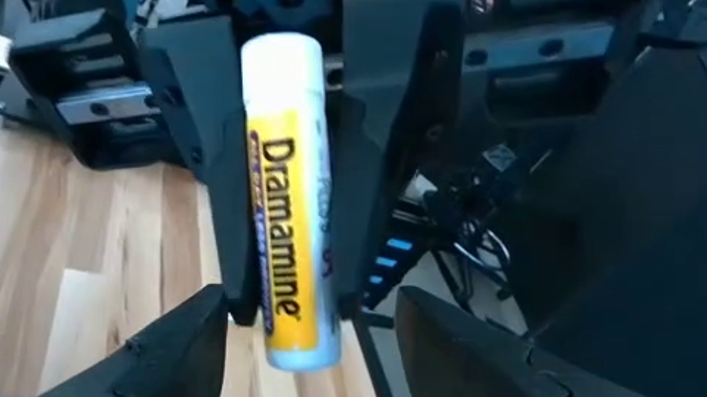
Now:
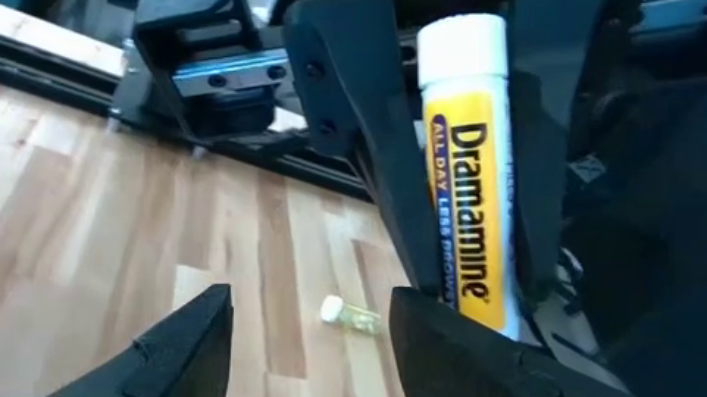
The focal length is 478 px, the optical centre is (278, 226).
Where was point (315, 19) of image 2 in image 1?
moved
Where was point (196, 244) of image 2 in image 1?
[88, 246]
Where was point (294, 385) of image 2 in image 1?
hidden
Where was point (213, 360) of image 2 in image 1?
on the gripper
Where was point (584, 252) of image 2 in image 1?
[511, 238]
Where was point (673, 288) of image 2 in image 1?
[590, 268]
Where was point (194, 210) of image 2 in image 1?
[89, 210]
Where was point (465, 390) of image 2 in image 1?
on the gripper
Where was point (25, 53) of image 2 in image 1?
out of view
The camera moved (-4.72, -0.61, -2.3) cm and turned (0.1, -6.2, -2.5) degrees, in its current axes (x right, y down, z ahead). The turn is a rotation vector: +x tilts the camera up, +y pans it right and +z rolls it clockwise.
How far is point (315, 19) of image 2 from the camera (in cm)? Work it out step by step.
Match in image 1: it moved, so can't triangulate
Depth ~ 12.4 cm
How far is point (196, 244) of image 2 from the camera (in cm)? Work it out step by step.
Match in image 1: (88, 246)
Lens distortion: small
With the camera's turn undone = (88, 246) rotated by (-0.1, 6.2, 2.5) degrees = (145, 239)
Shift in x = 145 - 196 = -51 px
Pixels from centre = 145 - 278 = -133 px
Depth = (focal length * move right - pixels from centre * move ahead) / shift = (478 * (-4.72) - (-133) * (-2.3)) / (-51) = (-2256.16 - 305.9) / (-51) = -2562.06 / (-51) = 50.2 cm
